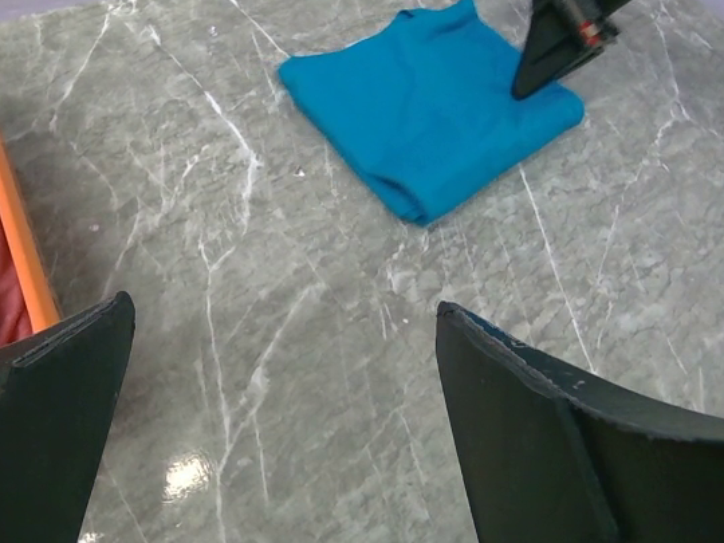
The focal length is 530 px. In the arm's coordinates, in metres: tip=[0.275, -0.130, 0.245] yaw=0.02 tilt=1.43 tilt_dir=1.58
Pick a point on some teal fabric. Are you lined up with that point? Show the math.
Teal fabric: pixel (414, 105)
Going straight down, the gripper lands at: (259, 458)
Gap right in the picture ≈ 0.131 m
Gap up in the picture ≈ 0.322 m
Picture right, in the arm's axes = (cos(yaw), sin(yaw)) = (cos(0.02), sin(0.02)) = (1.000, 0.020)
Picture up, in the arm's axes = (-sin(yaw), cos(yaw)) = (-0.020, 1.000)
Move = gap right × picture right + gap up × picture up = 0.131 × (1.000, 0.020) + 0.322 × (-0.020, 1.000) = (0.125, 0.325) m
Goal = tip + move = (0.275, -0.130) + (0.125, 0.325) = (0.400, 0.195) m
Distance to move = √(0.125² + 0.325²) = 0.348 m
Lined up (within 0.02 m)? 0.348 ≥ 0.02, so no
